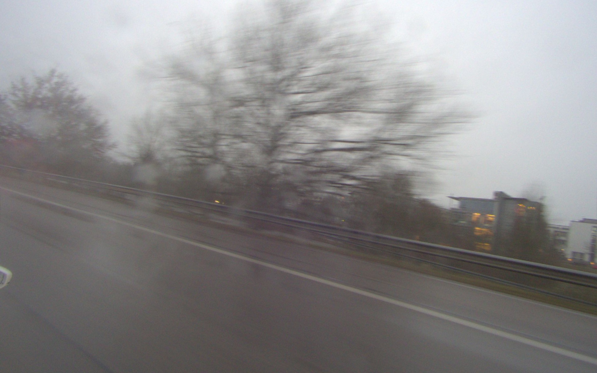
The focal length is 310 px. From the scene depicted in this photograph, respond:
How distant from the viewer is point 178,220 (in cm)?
1174

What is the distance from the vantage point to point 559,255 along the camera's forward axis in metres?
27.0

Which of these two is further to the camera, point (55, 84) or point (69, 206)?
point (55, 84)

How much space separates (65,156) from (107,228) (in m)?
32.0

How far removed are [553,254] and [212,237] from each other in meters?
29.6

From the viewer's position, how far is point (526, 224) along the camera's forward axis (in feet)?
85.9

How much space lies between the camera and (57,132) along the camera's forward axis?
91.0 feet

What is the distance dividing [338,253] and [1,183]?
1539 centimetres

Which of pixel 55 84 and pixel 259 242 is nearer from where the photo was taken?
pixel 259 242

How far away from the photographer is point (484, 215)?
7555cm

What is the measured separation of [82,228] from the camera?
7.59 m

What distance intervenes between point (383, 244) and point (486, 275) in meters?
21.7

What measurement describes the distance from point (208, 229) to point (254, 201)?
5.34m

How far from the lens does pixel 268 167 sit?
613 inches

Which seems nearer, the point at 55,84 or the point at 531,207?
the point at 531,207

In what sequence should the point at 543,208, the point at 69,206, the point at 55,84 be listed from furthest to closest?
the point at 55,84
the point at 543,208
the point at 69,206

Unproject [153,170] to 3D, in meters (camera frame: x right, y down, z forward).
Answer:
(-9.13, -1.47, 19.09)

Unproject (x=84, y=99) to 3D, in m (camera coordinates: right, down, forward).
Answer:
(-25.88, -11.05, 36.85)

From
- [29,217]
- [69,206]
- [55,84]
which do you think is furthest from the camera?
[55,84]

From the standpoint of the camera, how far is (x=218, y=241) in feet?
27.7

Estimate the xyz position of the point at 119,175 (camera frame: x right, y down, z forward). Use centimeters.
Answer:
(-1514, -160, 2577)

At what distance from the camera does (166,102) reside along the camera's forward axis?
17582mm

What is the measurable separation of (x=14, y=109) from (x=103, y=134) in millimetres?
10301
